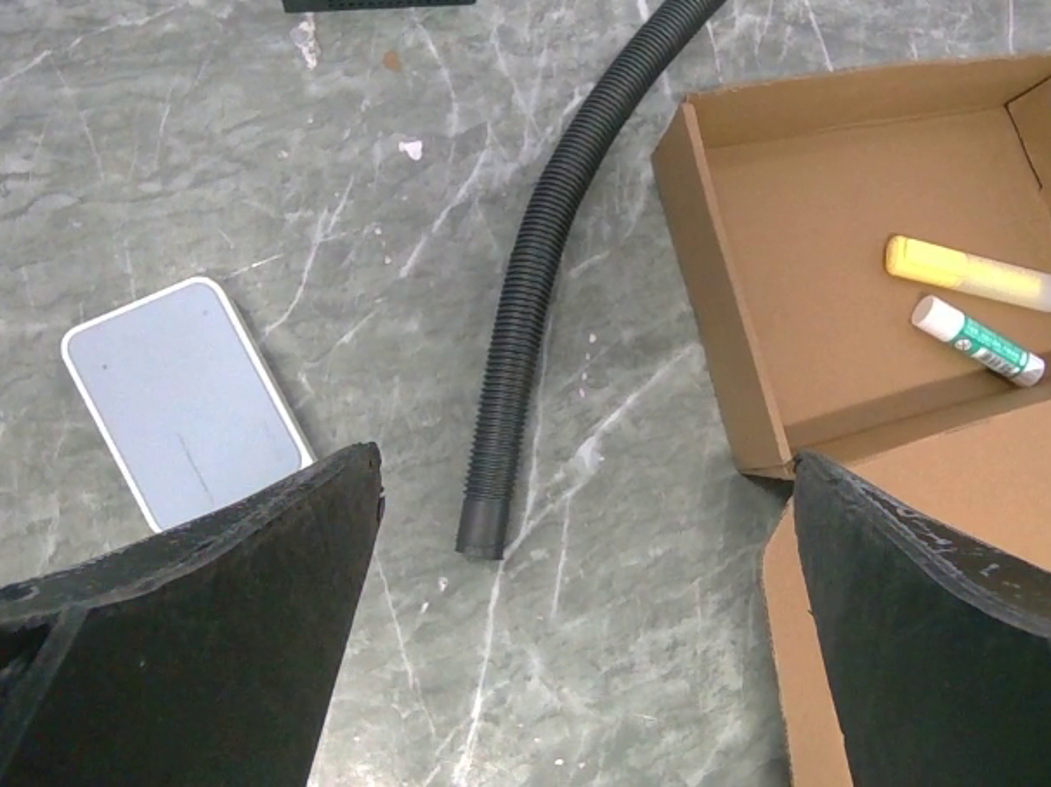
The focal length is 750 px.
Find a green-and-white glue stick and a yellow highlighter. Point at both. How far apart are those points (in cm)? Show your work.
Green-and-white glue stick: pixel (940, 319), depth ≈ 42.4 cm
Yellow highlighter: pixel (926, 262), depth ≈ 42.9 cm
Offset across the image ≈ 3.4 cm
Depth offset = 42.9 − 42.4 = 0.5 cm
Total distance = √(offset across the image² + depth offset²) = √(3.4² + 0.5²) = 3.4 cm
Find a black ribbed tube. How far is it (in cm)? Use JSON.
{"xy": [569, 172], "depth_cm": 38.5}
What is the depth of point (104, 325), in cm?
32.3
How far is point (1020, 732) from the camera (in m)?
0.067
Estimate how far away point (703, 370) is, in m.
0.407
